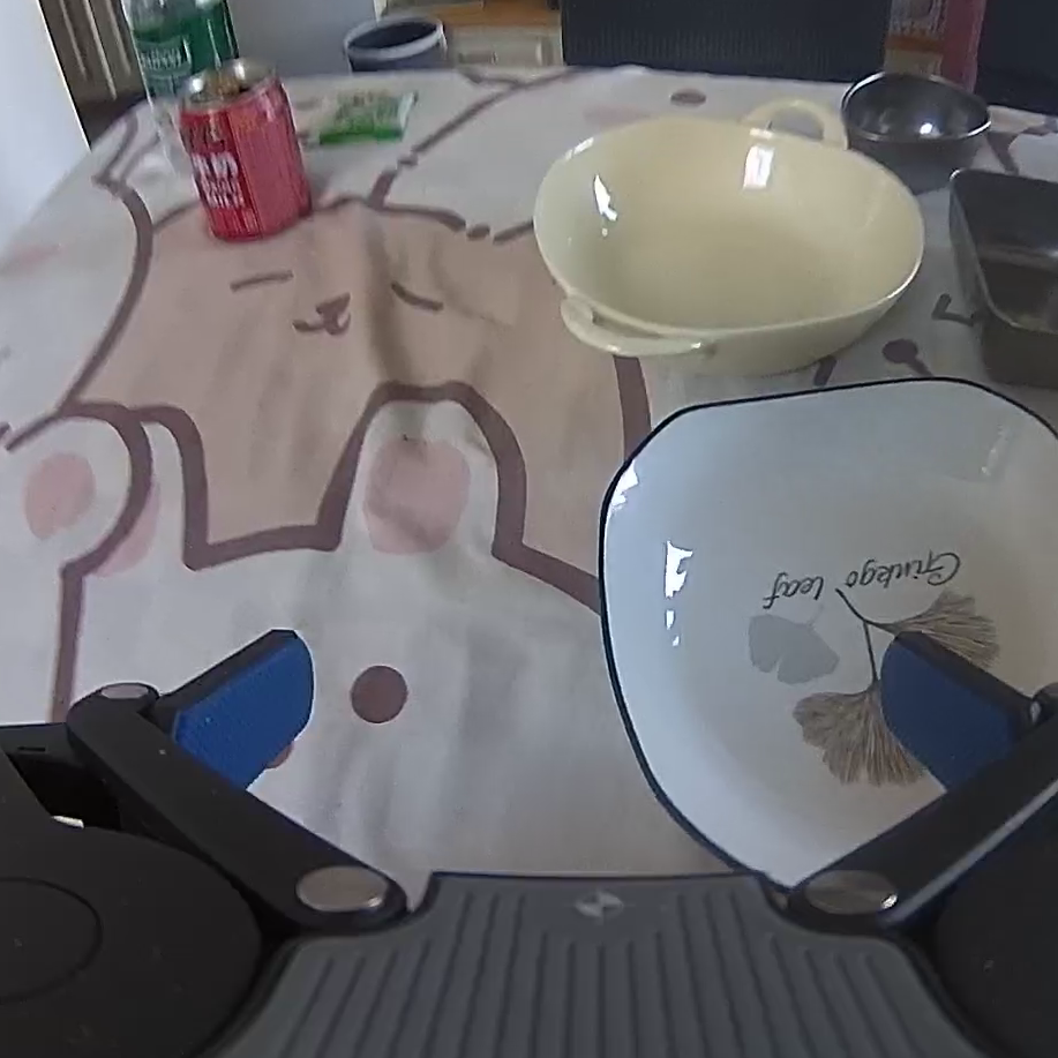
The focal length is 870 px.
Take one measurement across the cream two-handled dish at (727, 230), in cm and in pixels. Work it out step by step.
Real size: about 17.5 cm
Opposite edges: (533, 211), (912, 282)
Apparent size = sqrt((912 - 533)^2 + (282 - 211)^2) = 386 px
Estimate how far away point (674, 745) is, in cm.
24.8
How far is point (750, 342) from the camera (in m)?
0.334
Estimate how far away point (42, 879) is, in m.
0.054
